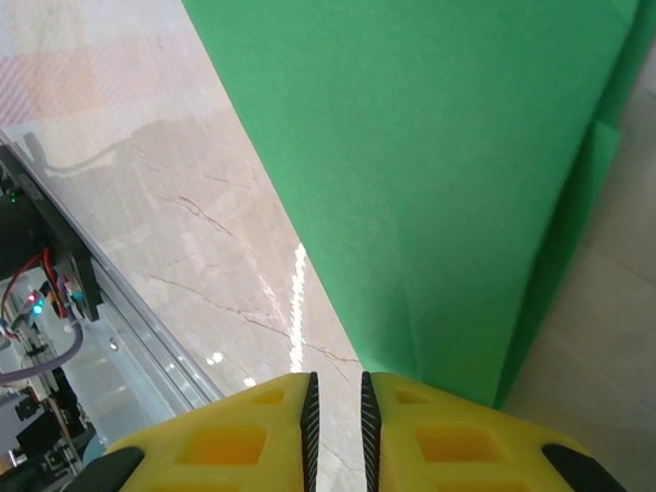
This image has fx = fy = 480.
<question>Is the green paper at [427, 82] left or right of the robot hand?</question>
<answer>right</answer>
<question>If I want the jaws centered on the green paper vertically in the wrist view, how far up or down do I go, in inches?</question>
<answer>up 2.3</answer>
